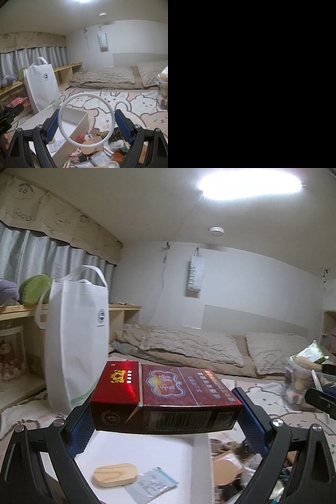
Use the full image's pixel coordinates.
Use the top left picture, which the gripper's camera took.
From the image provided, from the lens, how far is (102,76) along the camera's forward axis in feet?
3.039

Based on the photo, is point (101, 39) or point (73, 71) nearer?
point (101, 39)

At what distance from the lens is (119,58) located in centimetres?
110.2

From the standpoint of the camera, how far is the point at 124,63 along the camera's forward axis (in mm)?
1089

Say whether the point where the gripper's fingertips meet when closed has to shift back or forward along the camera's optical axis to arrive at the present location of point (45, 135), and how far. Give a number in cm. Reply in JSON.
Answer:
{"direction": "back", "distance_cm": 6.7}

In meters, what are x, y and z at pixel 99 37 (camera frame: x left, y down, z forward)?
(-0.222, -0.706, 1.040)

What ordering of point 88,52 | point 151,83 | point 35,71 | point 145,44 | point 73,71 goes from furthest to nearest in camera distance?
point 73,71 → point 88,52 → point 145,44 → point 151,83 → point 35,71

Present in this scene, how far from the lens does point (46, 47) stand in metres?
1.065

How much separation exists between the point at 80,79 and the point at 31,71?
0.664 metres

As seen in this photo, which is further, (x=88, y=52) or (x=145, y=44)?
(x=88, y=52)

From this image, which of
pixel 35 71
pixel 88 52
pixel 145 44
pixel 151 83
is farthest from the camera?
pixel 88 52

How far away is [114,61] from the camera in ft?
3.817

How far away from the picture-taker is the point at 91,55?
1306 mm

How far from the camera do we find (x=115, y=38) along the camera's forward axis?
1023 mm

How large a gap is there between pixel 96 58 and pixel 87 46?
0.273 meters

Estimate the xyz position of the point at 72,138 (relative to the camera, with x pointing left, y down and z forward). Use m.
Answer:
(0.047, 0.201, 0.245)

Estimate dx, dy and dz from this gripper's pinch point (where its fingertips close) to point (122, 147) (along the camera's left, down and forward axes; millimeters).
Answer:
(-132, 190, 76)

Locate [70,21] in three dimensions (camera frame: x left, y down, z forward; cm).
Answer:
(20.3, -88.9, 86.3)

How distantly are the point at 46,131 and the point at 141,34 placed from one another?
4.651 feet

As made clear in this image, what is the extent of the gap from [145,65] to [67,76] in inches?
45.01

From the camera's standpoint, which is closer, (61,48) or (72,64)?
(72,64)

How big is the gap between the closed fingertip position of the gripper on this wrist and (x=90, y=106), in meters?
0.498

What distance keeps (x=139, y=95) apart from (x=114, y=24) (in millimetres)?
1104

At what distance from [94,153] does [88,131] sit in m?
0.160

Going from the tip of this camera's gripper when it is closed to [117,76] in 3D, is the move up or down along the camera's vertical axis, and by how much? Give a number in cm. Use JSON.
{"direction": "up", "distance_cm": 13.5}

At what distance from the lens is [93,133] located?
32.6 cm

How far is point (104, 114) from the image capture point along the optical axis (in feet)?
1.617
